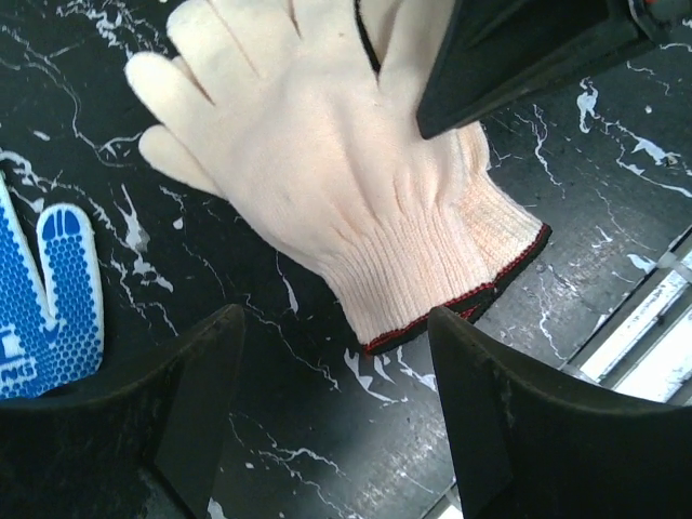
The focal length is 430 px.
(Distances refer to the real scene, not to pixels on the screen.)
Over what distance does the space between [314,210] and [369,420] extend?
0.362 ft

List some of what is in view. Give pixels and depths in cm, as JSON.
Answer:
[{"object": "dark-edged cuff", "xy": [416, 276], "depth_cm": 19.3}]

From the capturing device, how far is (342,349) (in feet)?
0.718

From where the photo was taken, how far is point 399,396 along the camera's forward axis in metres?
0.216

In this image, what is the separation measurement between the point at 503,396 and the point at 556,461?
20 millimetres

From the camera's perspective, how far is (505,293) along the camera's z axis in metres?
0.213

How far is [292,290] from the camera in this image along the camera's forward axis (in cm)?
22.2

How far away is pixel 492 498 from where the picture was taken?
88 mm

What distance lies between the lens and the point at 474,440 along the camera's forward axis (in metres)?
0.100

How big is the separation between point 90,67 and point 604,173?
0.282 m

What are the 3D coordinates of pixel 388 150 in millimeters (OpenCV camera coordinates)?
(23, -51, 192)

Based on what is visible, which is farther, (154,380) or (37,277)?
(37,277)

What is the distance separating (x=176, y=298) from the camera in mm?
226

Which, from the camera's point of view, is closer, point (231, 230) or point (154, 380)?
point (154, 380)

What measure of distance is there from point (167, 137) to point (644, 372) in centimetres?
26.7

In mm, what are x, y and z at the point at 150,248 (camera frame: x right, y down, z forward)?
(-101, -8, 228)

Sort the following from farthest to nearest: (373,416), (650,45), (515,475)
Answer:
(373,416)
(650,45)
(515,475)

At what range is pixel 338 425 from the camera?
0.218 metres
